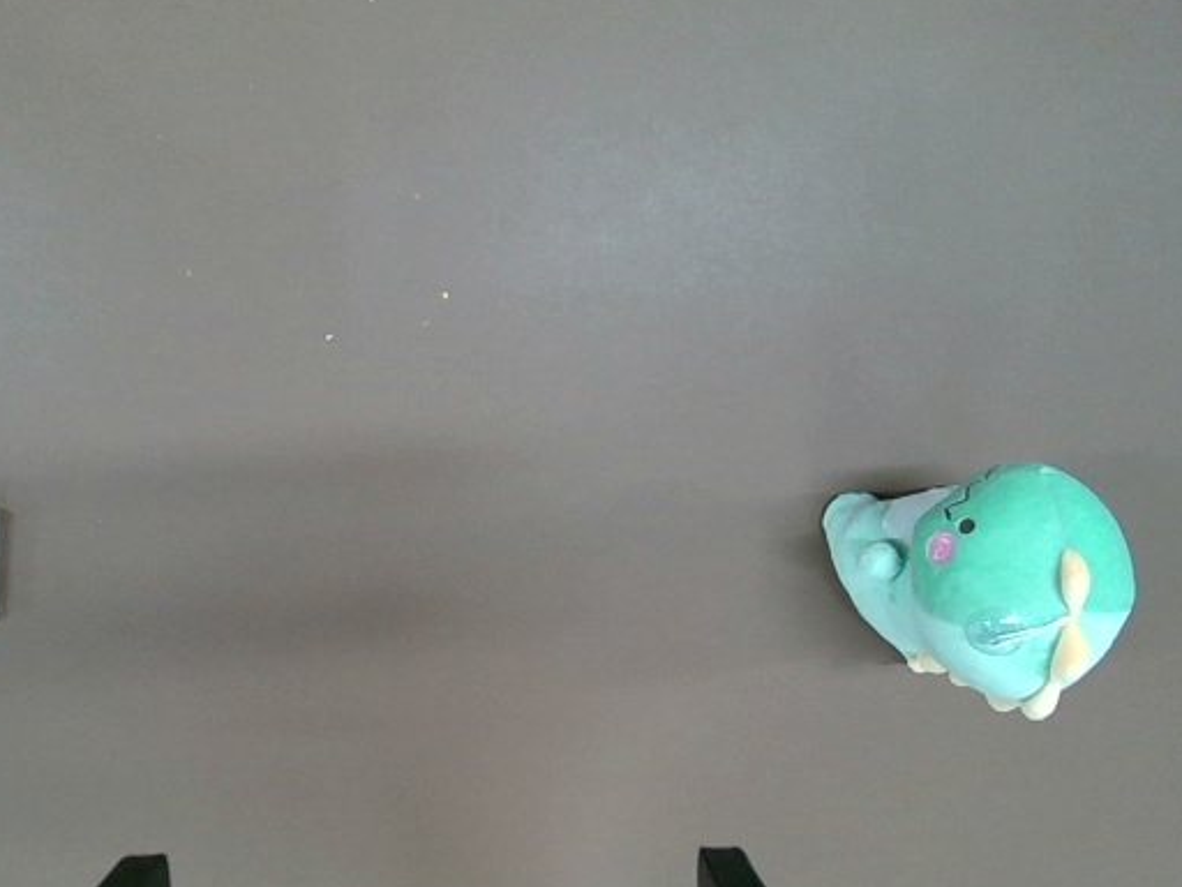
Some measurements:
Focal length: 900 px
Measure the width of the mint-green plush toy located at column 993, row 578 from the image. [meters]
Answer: About 0.16 m.
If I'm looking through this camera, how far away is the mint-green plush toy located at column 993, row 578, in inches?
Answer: About 17 in.
